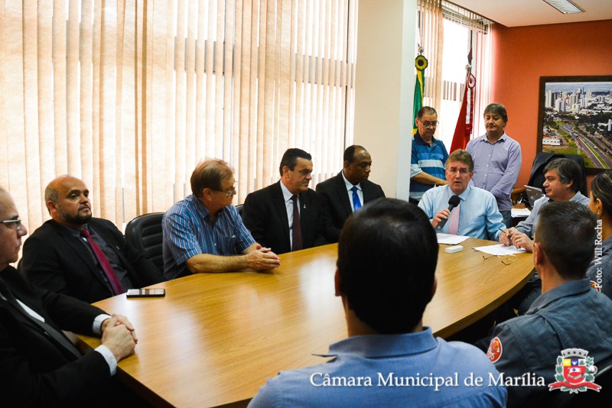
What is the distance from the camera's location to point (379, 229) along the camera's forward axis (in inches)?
37.5

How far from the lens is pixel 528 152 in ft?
27.2

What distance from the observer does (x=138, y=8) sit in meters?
3.77

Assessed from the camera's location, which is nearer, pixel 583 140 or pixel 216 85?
pixel 216 85

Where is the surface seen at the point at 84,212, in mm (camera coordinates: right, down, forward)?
(-1124, 45, 2746)

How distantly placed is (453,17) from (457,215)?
4.15m

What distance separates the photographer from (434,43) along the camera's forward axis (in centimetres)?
693

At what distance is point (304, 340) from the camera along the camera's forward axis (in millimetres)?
1947

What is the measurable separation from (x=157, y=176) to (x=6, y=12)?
141 centimetres

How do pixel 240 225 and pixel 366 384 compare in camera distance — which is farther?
pixel 240 225

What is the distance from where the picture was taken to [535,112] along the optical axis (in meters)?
8.19

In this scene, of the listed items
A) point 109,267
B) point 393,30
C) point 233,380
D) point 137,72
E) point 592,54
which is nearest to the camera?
point 233,380

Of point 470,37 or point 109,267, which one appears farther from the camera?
point 470,37

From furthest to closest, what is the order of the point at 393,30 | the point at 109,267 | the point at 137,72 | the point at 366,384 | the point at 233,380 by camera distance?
the point at 393,30 → the point at 137,72 → the point at 109,267 → the point at 233,380 → the point at 366,384

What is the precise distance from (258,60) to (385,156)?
1.48 metres

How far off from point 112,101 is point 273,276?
1811 mm

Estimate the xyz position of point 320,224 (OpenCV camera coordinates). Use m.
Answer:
(0.12, 0.16, 4.19)

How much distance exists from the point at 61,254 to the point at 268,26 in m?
2.87

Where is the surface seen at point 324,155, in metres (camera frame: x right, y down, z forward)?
(0.19, -0.49, 5.46)

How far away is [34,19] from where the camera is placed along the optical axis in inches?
129

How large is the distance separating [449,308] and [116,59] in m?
2.74

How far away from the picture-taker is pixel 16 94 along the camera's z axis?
10.6 feet

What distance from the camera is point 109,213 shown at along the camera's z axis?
148 inches
